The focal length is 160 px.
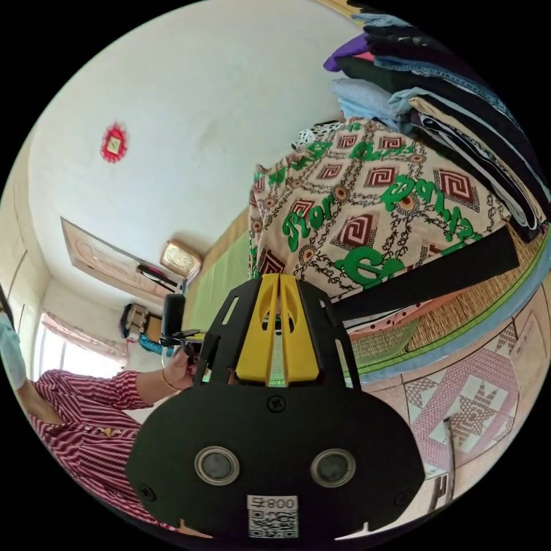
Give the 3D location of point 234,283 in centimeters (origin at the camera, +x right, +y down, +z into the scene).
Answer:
(-23.1, 1.5, 83.1)

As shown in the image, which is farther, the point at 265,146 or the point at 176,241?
the point at 176,241

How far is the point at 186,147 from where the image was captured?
77.5cm

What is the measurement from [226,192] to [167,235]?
74.1 cm

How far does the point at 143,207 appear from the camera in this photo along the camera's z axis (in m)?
1.044

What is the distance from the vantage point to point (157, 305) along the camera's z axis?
2.356 metres

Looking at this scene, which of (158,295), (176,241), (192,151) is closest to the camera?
(192,151)

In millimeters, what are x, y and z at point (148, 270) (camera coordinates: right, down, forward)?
(-1563, -124, 1582)

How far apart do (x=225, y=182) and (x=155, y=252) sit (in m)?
1.108

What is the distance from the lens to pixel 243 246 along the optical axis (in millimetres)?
930

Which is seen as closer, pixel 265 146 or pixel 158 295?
pixel 265 146

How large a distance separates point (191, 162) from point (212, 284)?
35.31 inches

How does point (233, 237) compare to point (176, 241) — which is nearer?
point (233, 237)

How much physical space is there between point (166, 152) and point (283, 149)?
2.723 ft

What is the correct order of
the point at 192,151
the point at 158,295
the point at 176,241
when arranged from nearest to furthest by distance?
1. the point at 192,151
2. the point at 176,241
3. the point at 158,295

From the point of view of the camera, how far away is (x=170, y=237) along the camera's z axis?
134.2 centimetres

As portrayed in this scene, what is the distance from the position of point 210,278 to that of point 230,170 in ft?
2.637

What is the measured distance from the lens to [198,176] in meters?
0.965

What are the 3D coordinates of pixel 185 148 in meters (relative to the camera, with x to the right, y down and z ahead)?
(-0.636, -0.896, 0.776)

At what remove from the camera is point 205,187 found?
1.041 meters

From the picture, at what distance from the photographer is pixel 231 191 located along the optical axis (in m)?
1.102

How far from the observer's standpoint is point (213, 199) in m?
1.129

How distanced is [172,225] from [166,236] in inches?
6.10
